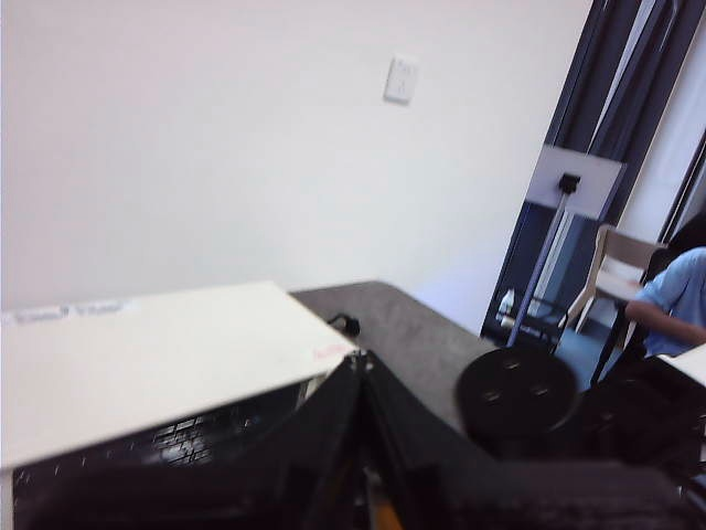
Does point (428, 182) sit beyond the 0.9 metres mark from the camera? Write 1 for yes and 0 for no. 1
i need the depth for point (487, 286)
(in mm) I'd say 1805 millimetres.
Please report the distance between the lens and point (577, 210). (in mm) Approximately 1766 millimetres.
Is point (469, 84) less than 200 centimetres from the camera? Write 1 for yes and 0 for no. 1
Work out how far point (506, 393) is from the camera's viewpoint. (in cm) That's 25.2 centimetres.
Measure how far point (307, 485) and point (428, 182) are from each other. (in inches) roughly 51.5 inches
